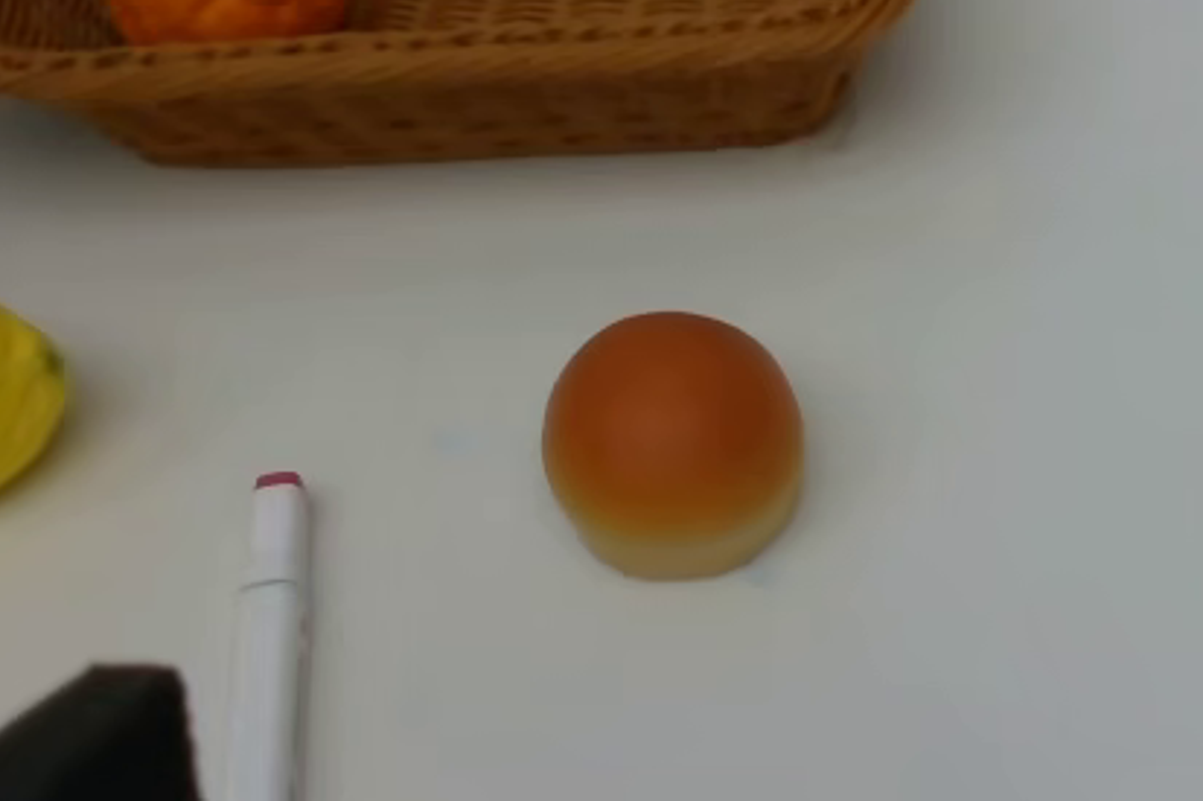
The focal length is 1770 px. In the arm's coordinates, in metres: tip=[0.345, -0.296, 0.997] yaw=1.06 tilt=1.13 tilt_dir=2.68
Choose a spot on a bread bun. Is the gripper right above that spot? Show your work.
Bread bun: at (674, 444)
Spot straight below the gripper: below the image
Offset right in the image ≈ -0.047 m
Offset up in the image ≈ 0.188 m
Image right, in the arm's axes = (cos(yaw), sin(yaw)) = (cos(1.06), sin(1.06)) = (0.489, 0.872)
Image up, in the arm's axes = (-sin(yaw), cos(yaw)) = (-0.872, 0.489)
Move = offset right · image right + offset up · image up = -0.047 · (0.489, 0.872) + 0.188 · (-0.872, 0.489) = (-0.187, 0.051) m
New position = tip + move = (0.345, -0.296) + (-0.187, 0.051) = (0.158, -0.245) m
Distance to move = √((-0.187)² + 0.051²) = 0.194 m
Lined up (within 0.02 m)? 0.194 ≥ 0.02, so no
